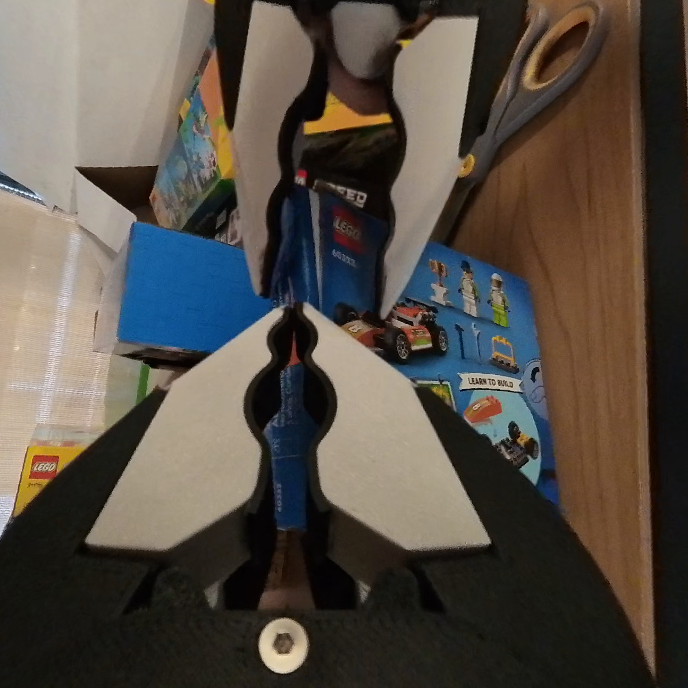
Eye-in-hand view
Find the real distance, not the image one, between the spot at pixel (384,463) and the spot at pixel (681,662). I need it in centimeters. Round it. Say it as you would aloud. twenty-four centimetres
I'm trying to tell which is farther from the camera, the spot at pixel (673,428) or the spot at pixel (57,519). the spot at pixel (673,428)
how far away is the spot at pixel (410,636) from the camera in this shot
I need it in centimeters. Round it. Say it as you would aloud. five centimetres
